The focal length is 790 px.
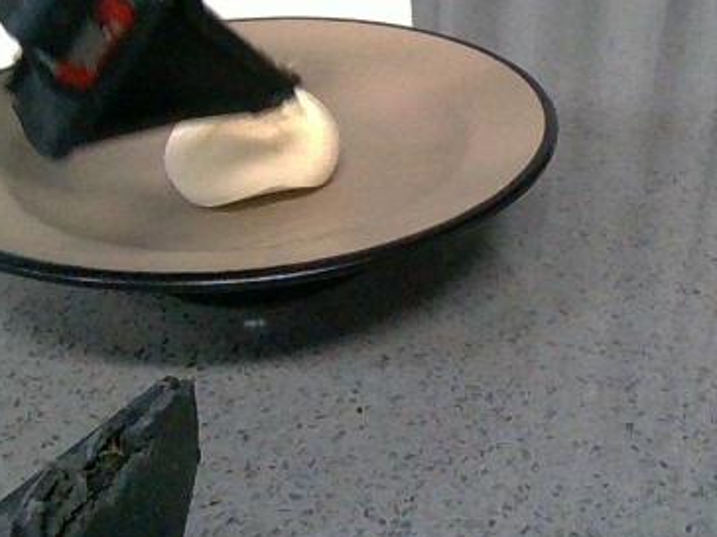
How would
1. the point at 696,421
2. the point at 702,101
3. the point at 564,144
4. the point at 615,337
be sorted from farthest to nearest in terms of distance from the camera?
the point at 702,101 → the point at 564,144 → the point at 615,337 → the point at 696,421

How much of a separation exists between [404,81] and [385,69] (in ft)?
0.044

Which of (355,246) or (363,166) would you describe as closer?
(355,246)

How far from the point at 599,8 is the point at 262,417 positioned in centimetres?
46.6

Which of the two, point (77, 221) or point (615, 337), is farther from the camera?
point (77, 221)

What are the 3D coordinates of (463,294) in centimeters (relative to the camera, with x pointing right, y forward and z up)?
(3.6, 26.8, -0.9)

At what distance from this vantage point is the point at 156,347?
25.2 cm

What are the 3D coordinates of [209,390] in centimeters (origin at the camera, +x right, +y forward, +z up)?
(-4.3, 23.5, -3.5)

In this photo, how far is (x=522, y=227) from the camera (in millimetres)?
305

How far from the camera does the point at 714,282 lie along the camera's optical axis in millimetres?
268

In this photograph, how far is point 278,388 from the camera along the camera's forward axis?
0.767 feet

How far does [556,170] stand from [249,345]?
169 millimetres

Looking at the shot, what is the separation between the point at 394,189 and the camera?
28.5 centimetres

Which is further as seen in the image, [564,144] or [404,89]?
[564,144]

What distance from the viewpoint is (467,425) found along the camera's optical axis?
21.7 centimetres

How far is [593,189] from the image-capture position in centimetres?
32.8

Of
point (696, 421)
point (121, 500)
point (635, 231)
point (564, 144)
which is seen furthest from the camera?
point (564, 144)

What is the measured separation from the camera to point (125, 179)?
310mm

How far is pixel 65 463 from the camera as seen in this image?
8.5 cm

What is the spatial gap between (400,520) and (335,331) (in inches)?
3.01

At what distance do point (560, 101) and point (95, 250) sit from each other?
10.94 inches

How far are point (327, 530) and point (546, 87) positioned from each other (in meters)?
0.312

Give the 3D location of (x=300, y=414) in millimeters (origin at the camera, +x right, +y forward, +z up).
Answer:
(-16, 224, -41)
